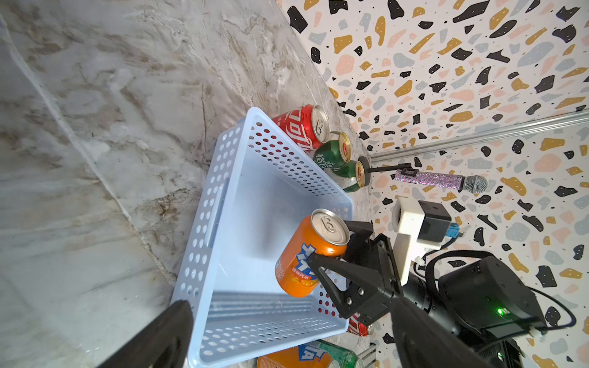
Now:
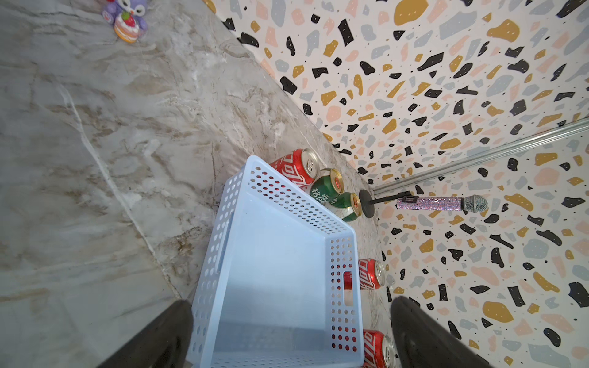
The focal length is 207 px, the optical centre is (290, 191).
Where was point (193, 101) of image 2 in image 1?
[177, 20]
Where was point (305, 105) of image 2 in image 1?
[313, 49]
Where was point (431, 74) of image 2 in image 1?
[466, 29]
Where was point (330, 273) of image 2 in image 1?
hidden
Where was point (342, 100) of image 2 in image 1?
[358, 49]
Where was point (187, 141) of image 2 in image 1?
[170, 78]
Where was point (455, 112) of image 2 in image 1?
[477, 81]
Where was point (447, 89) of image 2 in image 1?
[478, 50]
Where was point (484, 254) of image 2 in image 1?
[468, 232]
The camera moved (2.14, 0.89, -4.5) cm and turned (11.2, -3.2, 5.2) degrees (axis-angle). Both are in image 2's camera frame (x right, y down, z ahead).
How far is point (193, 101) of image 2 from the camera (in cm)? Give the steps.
Match in image 1: (177, 20)
Lens distortion: small, but non-square pixels can throw off triangulation
Depth by eye ≈ 34.4 cm
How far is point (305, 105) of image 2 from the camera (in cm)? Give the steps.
Match in image 1: (313, 49)
Lens distortion: small, but non-square pixels can throw off triangulation
Depth by eye ≈ 64.0 cm
